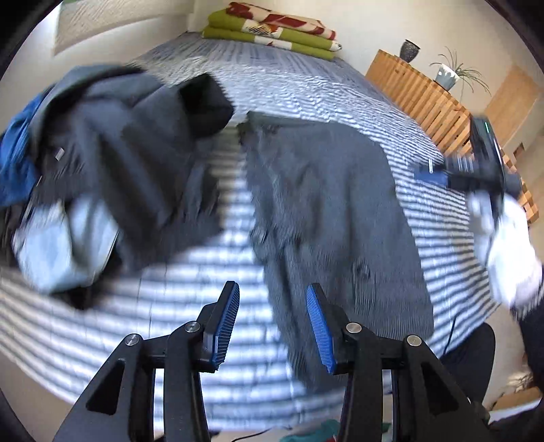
Which is closer to where the photo was taken from, the surface at (236,168) or the surface at (252,123)? That's the surface at (236,168).
For the log: distance between the surface at (374,238) and the surface at (252,123)? About 10.5 inches.
I'm trying to figure out if the surface at (242,322) or the surface at (159,72) is closer to the camera. Which? The surface at (242,322).
Give the depth of the surface at (374,238) relative to the camera. Estimated at 10.0 inches.
Depth reading at the surface at (215,379)? I'd say 5.5 inches.
Q: distance between the surface at (159,72) and the surface at (399,104)? I get 45.0 inches.
What's the distance between the surface at (242,322) and the surface at (236,168)? Just about 7.4 inches.
Report the depth value at the surface at (399,104). Somewhere near 33.3 inches.
